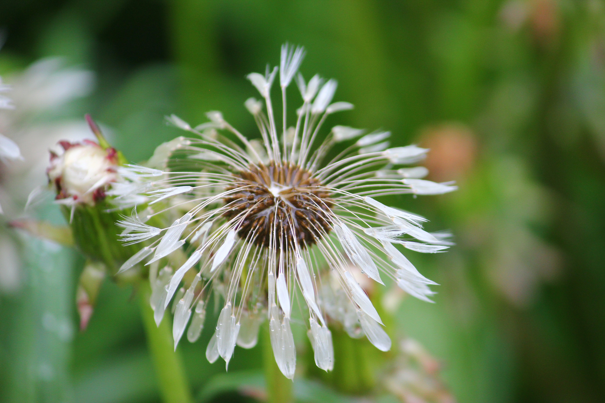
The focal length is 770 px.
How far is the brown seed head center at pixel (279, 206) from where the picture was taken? approximately 3.3 inches
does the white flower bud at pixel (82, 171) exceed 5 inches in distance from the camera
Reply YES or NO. NO
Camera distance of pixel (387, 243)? approximately 3.2 inches
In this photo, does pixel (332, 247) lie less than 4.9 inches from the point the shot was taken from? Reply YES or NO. YES
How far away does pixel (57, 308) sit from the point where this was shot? approximately 4.0 inches
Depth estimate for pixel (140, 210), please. approximately 3.3 inches
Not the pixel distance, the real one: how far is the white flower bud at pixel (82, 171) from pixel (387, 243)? approximately 1.3 inches
